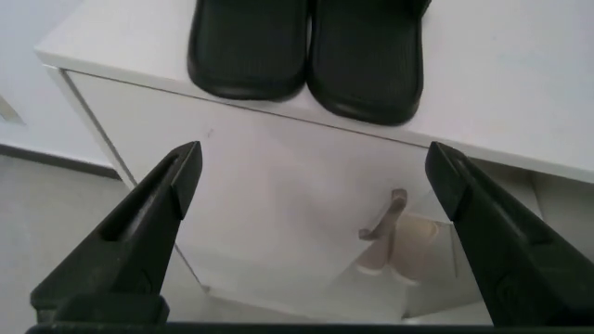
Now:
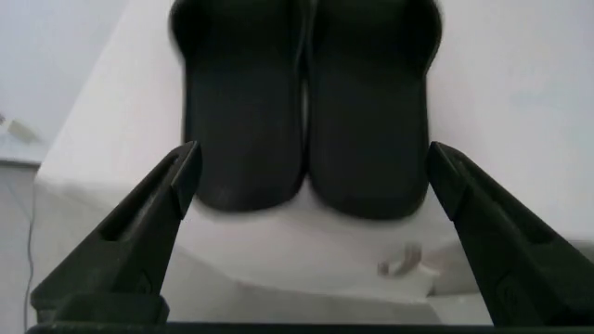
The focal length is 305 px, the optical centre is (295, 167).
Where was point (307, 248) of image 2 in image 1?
[302, 141]
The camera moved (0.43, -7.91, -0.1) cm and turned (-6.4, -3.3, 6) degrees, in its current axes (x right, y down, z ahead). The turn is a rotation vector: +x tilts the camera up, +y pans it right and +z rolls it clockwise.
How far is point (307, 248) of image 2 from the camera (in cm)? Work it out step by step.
Same point in image 1: (302, 141)
Lens distortion: small
Without the rotation = (302, 141) rotated by (6.4, 3.3, -6) degrees = (315, 105)
Parallax in y = 105 − 248 = -143 px
Pixels from centre = 105 − 167 = -62 px
Depth = (focal length × move down − pixels from centre × move ahead) / parallax = (305 × (-7.91) − (-62) × (-0.1)) / (-143) = (-2412.55 − 6.2) / (-143) = -2418.75 / (-143) = 16.9 cm
